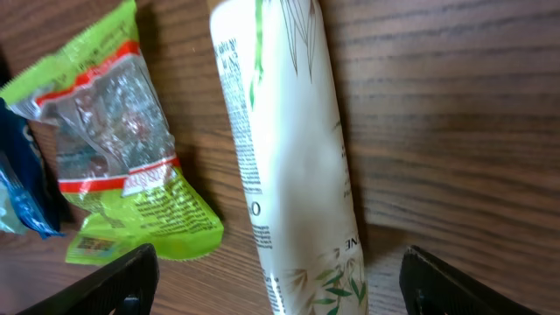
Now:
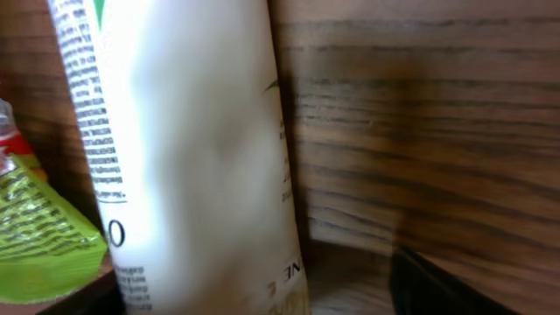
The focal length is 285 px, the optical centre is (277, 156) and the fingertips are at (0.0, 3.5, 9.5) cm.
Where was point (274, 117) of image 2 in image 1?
[338, 145]
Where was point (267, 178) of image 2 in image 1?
[332, 182]
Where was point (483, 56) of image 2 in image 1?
[482, 99]
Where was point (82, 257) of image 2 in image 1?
[207, 235]
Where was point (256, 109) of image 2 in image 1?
[327, 142]
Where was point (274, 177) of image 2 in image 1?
[337, 181]
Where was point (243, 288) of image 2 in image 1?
[318, 247]
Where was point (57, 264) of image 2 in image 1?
[191, 239]
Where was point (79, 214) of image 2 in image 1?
[207, 206]
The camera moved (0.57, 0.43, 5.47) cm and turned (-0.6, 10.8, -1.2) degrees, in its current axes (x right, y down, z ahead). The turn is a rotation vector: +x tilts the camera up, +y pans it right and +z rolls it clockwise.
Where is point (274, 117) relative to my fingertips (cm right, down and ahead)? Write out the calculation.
Same point in image 1: (338, 145)
Lens distortion: small
Corrected for the turn = (338, 145) rotated by (0.6, -10.8, 1.2) degrees = (284, 143)
Disparity in y = 143 - 117 = 26 px
Pixels from centre = 143 - 156 = -13 px
Depth = (focal length * move down - pixels from centre * move ahead) / disparity = (285 * 0.43 - (-13) * 5.47) / 26 = (122.55 - (-71.11)) / 26 = 193.66 / 26 = 7.4 cm
Right of the camera = (x - centre x) * depth / focal length = (274 - 277) * 7.4 / 285 = -0.1 cm
Down from the camera = (y - centre y) * depth / focal length = (117 - 156) * 7.4 / 285 = -1.0 cm
Offset = (right, down, depth) - fingertips = (-0.1, -1.0, 7.4) - (0.0, 3.5, 9.5) = (-0.1, -4.5, -2.1) cm
Would closing now pinch that exact spot? no
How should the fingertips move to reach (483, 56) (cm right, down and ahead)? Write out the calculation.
Same point in image 1: (482, 99)
Lens distortion: small
Corrected for the turn = (482, 99) rotated by (0.6, -10.8, 1.2) degrees = (411, 105)
Disparity in x = 411 - 483 = -72 px
Pixels from centre = 411 - 277 = 134 px
Depth = (focal length * move right - pixels from centre * move ahead) / disparity = (285 * 0.57 - 134 * 5.47) / (-72) = (162.45 - 732.98) / (-72) = -570.53 / (-72) = 7.9 cm
Right of the camera = (x - centre x) * depth / focal length = (483 - 277) * 7.9 / 285 = 5.7 cm
Down from the camera = (y - centre y) * depth / focal length = (56 - 156) * 7.9 / 285 = -2.8 cm
Offset = (right, down, depth) - fingertips = (5.7, -2.8, 7.9) - (0.0, 3.5, 9.5) = (5.7, -6.3, -1.6) cm
Would closing now pinch that exact spot? no
